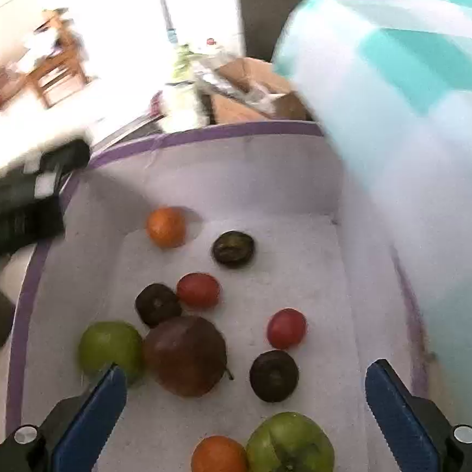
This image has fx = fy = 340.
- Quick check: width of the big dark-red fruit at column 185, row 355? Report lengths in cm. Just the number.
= 6.6
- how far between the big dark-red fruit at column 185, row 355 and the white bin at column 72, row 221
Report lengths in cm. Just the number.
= 16.2
